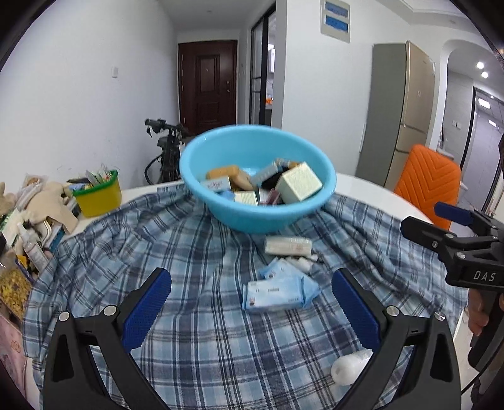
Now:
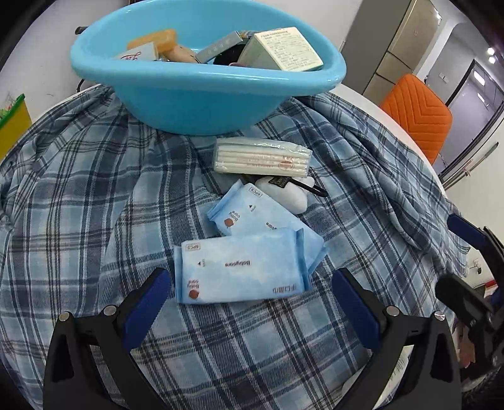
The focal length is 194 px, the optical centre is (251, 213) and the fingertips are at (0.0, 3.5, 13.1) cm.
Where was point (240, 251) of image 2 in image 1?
[274, 285]
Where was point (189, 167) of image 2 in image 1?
[251, 251]
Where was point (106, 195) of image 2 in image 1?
[202, 260]
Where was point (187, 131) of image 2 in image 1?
[248, 231]
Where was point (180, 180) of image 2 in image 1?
[246, 256]
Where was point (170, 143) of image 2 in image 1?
[240, 238]
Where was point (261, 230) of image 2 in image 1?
[284, 277]
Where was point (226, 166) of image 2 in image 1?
[270, 251]
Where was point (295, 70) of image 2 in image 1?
[305, 195]
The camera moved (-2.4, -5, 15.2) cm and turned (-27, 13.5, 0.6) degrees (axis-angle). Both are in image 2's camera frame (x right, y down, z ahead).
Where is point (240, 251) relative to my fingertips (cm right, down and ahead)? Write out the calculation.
In image 1: (274, 285)
Lens distortion: too large to triangulate
Estimated depth ≈ 11.3 cm
Right of the camera = (x - centre x) * depth / focal length = (240 - 251) * 11.3 / 194 = -0.6 cm
Down from the camera = (y - centre y) * depth / focal length = (251 - 213) * 11.3 / 194 = 2.2 cm
Offset = (right, down, depth) - fingertips = (-0.6, 2.2, 11.3) - (0.0, 3.5, 13.1) = (-0.6, -1.3, -1.8) cm
Would closing now pinch that exact spot? maybe
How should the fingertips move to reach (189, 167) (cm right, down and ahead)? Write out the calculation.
In image 1: (251, 251)
Lens distortion: too large to triangulate
Estimated depth ≈ 16.4 cm
Right of the camera ≈ -5.6 cm
Down from the camera ≈ -4.0 cm
Offset = (right, down, depth) - fingertips = (-5.6, -4.0, 16.4) - (0.0, 3.5, 13.1) = (-5.6, -7.5, 3.3) cm
Would closing now pinch that exact spot? no
